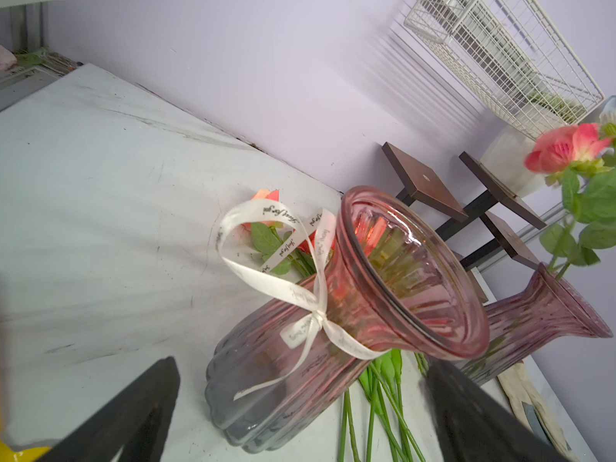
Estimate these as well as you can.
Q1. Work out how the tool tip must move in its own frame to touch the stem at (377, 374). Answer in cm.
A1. 9.3 to the right, 22.2 down, 15.7 forward

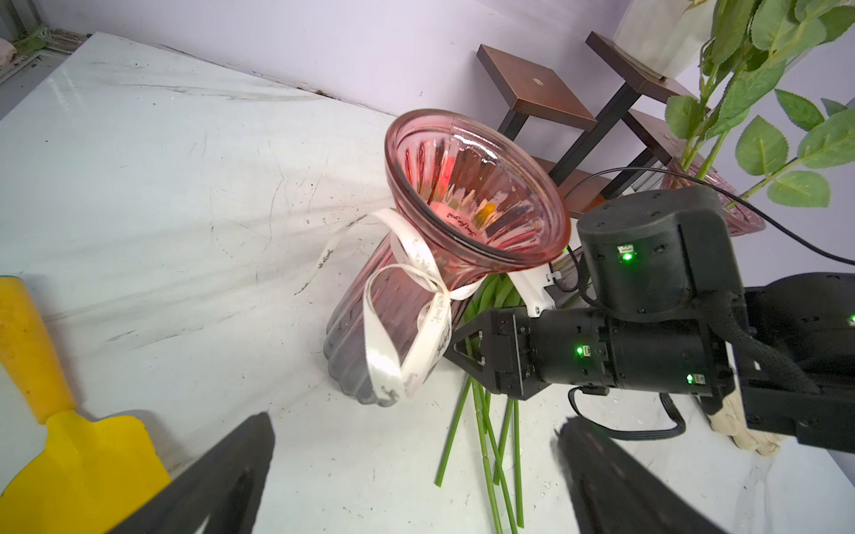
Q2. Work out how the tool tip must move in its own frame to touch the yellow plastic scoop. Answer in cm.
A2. 20.1 to the left, 10.5 down, 4.8 forward

